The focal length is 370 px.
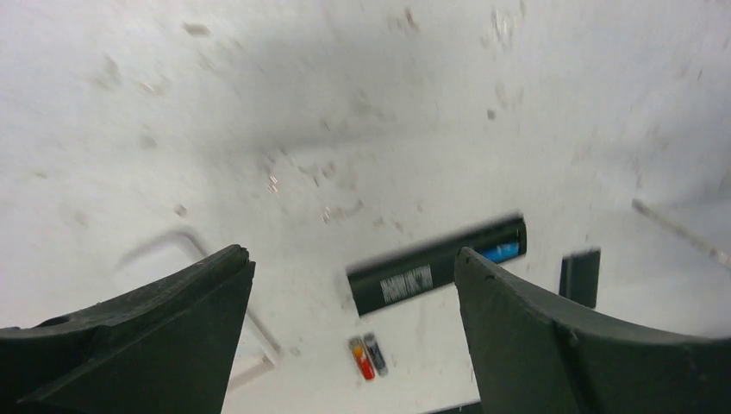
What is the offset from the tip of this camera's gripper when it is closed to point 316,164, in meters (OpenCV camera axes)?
(-0.027, -0.049, 0.105)

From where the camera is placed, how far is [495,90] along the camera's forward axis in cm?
26.6

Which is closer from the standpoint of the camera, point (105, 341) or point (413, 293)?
point (105, 341)

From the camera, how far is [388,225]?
28.5 cm

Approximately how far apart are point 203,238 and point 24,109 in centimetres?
12.0

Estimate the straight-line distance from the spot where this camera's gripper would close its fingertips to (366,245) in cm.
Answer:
13.8

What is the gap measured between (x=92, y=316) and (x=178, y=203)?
17.8 centimetres

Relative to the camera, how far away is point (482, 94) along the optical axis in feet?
0.867

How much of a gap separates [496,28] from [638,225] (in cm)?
23.9

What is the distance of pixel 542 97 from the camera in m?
0.276

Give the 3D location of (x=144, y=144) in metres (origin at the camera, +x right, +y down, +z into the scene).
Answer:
(-0.133, -0.041, 0.225)

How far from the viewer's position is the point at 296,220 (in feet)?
0.872

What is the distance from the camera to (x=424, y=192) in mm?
282

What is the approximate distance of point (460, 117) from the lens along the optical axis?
0.267 metres

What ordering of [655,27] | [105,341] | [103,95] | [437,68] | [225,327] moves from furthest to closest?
[655,27]
[437,68]
[103,95]
[225,327]
[105,341]

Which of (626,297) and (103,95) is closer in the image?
(103,95)

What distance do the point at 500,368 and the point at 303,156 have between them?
18.8 centimetres

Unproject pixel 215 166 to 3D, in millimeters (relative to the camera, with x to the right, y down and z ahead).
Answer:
(-95, -29, 239)

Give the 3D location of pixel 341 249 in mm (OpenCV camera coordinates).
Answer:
(-16, 29, 283)

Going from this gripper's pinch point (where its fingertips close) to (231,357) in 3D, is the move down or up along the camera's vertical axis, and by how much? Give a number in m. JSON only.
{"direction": "down", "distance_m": 0.033}

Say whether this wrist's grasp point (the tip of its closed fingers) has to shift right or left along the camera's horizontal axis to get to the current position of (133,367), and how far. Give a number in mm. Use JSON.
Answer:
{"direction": "left", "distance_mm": 41}

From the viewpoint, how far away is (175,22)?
20.6cm

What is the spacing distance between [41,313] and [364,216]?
227 mm

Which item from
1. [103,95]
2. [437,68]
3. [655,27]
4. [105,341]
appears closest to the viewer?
[105,341]

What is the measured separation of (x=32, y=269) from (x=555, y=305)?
0.297m

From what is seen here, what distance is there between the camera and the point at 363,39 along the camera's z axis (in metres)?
0.232

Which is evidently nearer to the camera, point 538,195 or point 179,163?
point 179,163
